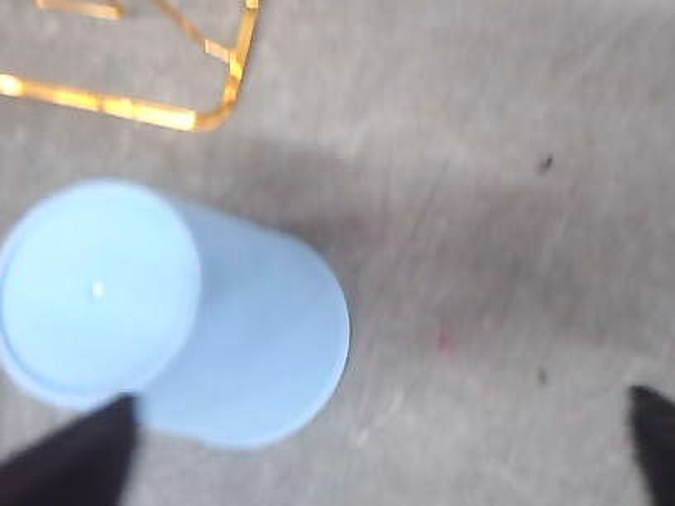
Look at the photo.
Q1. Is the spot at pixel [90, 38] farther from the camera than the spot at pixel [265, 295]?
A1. Yes.

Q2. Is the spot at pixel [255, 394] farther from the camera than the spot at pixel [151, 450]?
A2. No.

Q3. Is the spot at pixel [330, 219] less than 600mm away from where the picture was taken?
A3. Yes.

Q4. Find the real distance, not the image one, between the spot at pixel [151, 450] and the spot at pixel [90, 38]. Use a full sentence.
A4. The distance separating the spot at pixel [151, 450] and the spot at pixel [90, 38] is roughly 178mm.

